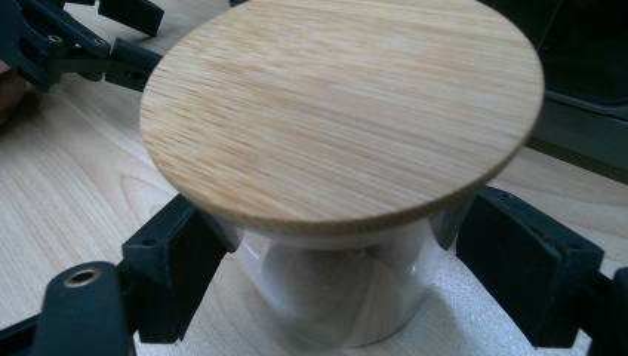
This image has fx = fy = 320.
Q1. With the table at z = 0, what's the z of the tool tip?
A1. I'd estimate 2.5 cm.

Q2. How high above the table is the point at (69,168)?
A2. Its height is 0.0 cm.

